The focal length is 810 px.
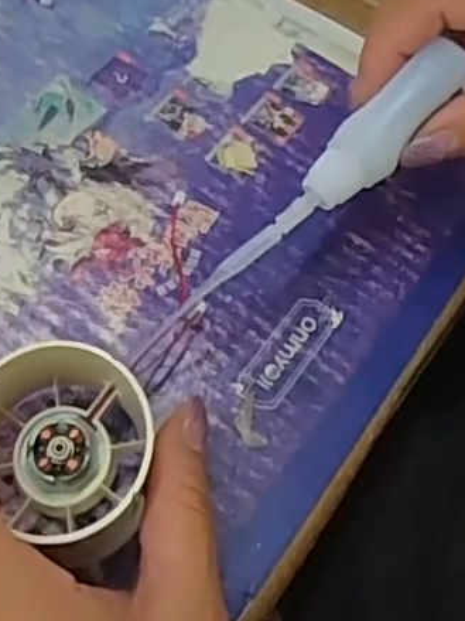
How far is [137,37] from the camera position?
34.4cm

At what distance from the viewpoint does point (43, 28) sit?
33.9 centimetres

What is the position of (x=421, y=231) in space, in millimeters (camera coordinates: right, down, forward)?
(73, -31, 317)

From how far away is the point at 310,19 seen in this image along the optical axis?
0.357 meters

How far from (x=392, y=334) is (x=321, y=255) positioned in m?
0.038

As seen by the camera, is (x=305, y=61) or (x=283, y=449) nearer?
(x=283, y=449)

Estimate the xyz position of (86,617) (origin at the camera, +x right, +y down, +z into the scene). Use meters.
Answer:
(-0.033, 0.067, 0.193)

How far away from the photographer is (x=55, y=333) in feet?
0.931

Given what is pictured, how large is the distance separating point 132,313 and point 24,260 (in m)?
0.044

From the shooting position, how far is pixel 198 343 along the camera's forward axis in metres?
0.288

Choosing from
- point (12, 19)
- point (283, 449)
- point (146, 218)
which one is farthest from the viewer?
point (12, 19)

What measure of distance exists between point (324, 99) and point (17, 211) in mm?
136

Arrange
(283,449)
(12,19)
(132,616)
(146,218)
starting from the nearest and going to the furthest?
(132,616) < (283,449) < (146,218) < (12,19)

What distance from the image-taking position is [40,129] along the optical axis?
0.319 metres

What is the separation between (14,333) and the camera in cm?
28.3

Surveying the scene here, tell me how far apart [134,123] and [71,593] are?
0.191 m

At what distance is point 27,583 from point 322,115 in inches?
8.65

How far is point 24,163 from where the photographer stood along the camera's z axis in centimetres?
31.1

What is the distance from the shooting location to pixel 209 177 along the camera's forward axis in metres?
0.317

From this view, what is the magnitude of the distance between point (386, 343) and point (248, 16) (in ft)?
0.541

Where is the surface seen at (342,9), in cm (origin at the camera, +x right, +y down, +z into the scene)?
(5.1, -13.9, 36.3)

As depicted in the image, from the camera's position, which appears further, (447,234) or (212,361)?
(447,234)

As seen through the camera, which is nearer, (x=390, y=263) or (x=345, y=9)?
(x=390, y=263)
